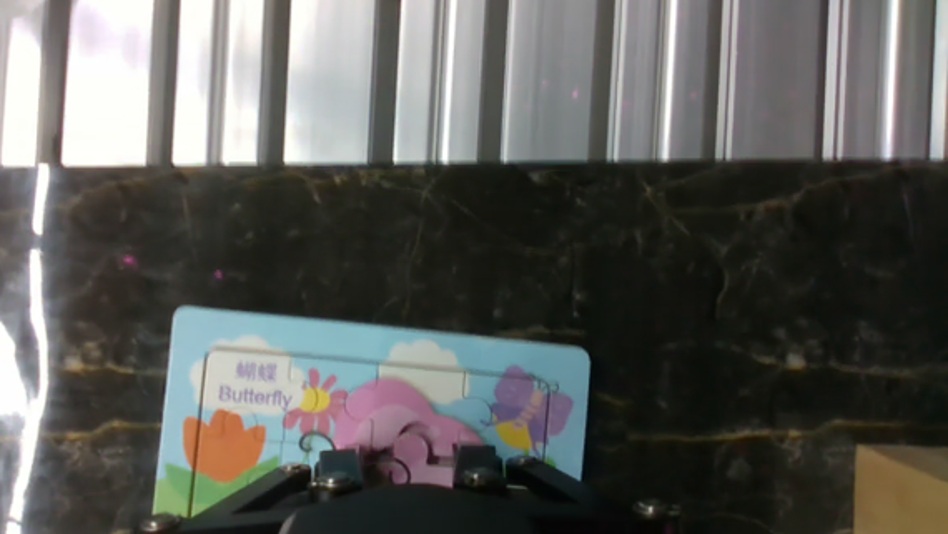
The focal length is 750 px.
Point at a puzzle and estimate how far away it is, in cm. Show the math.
Position in the image: (291, 388)
Endpoints: (165, 409), (582, 449)
Size in pixels = sqrt((582 - 165)^2 + (449 - 409)^2) = 419 px
Actual size: about 14.7 cm
Distance = focal length * actual size / size in pixels = 750 * 14.7 / 419 = 26.3 cm
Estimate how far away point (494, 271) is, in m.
0.269
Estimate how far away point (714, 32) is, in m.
0.273
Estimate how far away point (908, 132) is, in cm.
27.1
